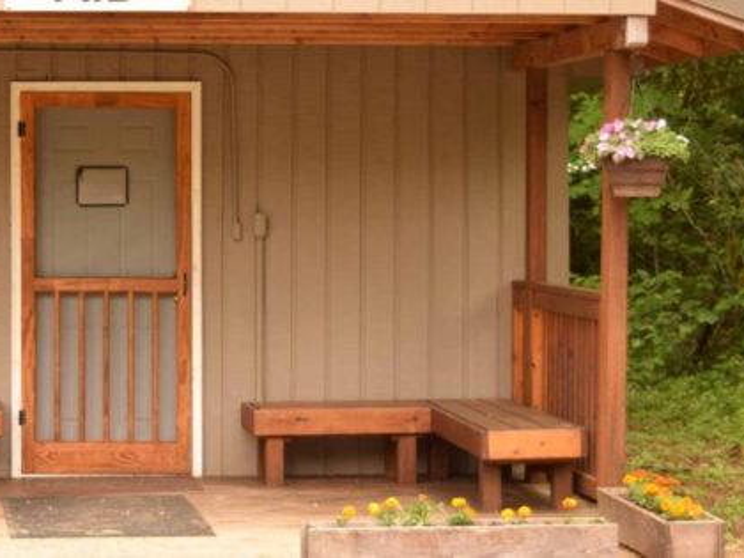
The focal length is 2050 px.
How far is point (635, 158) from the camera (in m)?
6.95
